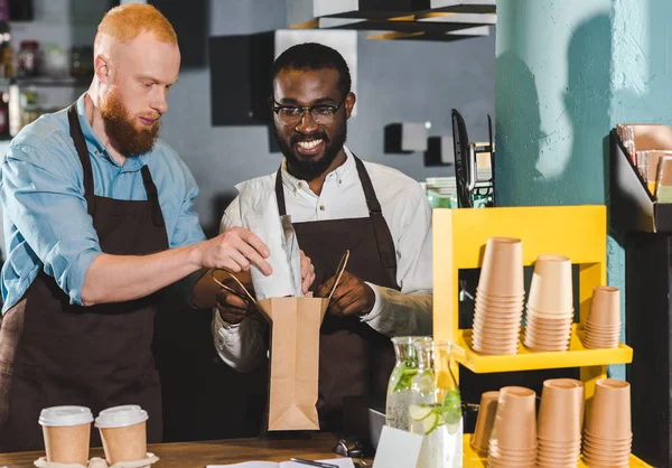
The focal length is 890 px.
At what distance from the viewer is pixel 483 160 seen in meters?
2.15

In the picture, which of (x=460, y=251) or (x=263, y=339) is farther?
(x=263, y=339)

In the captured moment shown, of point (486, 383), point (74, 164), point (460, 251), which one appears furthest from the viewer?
point (74, 164)

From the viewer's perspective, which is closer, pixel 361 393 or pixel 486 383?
pixel 486 383

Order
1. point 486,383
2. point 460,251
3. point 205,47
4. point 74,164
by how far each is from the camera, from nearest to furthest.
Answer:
point 460,251 < point 486,383 < point 74,164 < point 205,47

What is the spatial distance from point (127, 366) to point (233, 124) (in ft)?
6.24

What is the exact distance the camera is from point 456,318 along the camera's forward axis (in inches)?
67.5

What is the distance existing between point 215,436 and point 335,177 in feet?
5.86

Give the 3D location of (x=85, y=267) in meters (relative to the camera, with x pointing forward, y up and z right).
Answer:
(2.21, -0.08, -0.62)

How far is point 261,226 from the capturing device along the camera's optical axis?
1.92 metres

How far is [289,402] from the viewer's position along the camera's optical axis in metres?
1.80

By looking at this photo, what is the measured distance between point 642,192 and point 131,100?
4.67 ft

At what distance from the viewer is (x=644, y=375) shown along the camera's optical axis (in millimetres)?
1735

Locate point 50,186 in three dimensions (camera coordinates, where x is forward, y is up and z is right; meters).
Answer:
(2.30, 0.12, -0.73)

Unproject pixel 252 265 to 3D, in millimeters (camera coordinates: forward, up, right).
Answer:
(1895, -68, -177)

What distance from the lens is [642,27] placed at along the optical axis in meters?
1.79

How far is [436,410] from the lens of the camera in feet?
5.22

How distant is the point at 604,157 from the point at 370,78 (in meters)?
2.82

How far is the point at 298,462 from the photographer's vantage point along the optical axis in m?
1.82

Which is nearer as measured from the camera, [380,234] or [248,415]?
[380,234]

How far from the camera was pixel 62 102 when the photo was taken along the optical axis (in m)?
4.91

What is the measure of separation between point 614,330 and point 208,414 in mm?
2837

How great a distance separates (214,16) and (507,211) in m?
2.81
